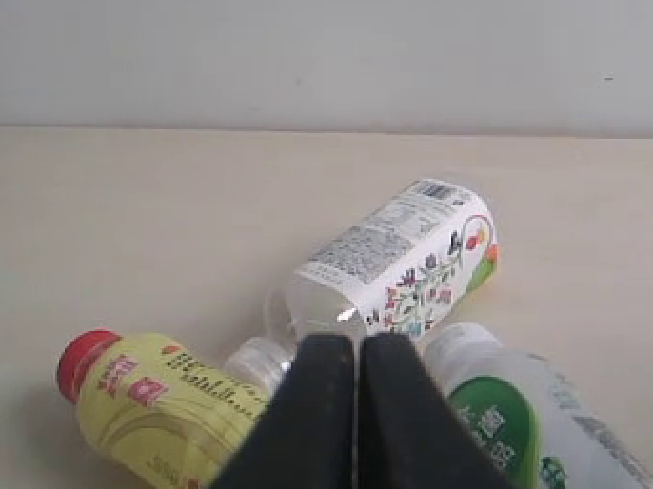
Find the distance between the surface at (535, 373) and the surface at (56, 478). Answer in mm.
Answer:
252 millimetres
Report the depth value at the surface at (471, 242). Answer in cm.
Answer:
52.7 centimetres
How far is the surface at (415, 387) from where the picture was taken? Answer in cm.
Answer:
10.2 centimetres
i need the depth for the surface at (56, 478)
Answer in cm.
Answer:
49.8 centimetres
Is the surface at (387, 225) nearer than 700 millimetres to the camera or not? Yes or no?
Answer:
Yes
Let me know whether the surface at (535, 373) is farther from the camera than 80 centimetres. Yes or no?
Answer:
No
